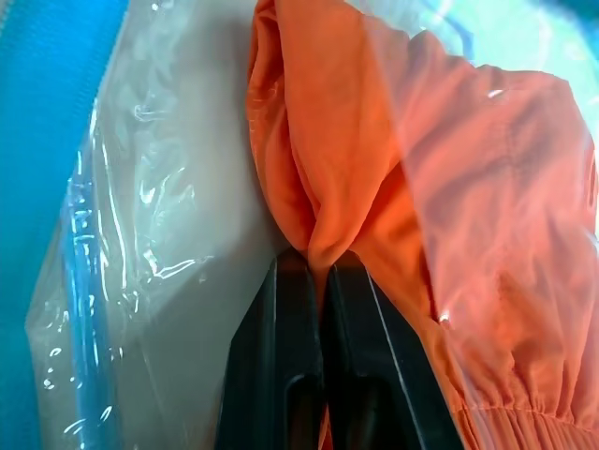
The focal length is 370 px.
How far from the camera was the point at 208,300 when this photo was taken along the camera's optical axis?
91 mm

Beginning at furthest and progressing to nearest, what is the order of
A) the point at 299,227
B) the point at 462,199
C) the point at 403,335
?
the point at 462,199 > the point at 299,227 > the point at 403,335

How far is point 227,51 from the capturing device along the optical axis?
0.360 ft

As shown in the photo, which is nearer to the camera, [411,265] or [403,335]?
[403,335]

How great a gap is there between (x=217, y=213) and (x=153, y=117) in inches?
1.20

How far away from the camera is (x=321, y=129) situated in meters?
0.093

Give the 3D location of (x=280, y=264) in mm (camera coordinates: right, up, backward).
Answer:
(-3, -8, -77)

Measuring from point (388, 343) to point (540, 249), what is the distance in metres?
0.102

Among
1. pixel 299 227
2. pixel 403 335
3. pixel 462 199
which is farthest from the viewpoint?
pixel 462 199

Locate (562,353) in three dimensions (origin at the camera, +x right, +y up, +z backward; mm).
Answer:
(85, -41, -116)

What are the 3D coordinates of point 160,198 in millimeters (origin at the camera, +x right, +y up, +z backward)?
(-34, 7, -93)

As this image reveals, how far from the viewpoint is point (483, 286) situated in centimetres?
11.7

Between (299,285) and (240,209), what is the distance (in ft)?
0.120

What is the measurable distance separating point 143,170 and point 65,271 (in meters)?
0.030

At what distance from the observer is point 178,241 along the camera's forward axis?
92mm

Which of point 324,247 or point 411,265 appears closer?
point 324,247

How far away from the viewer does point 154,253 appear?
0.292 ft

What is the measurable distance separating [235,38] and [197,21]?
12 millimetres

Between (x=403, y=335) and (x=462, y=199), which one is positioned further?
(x=462, y=199)

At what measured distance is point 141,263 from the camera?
0.087 m

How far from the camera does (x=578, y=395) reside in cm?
11.7

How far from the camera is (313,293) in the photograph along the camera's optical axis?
0.238 ft
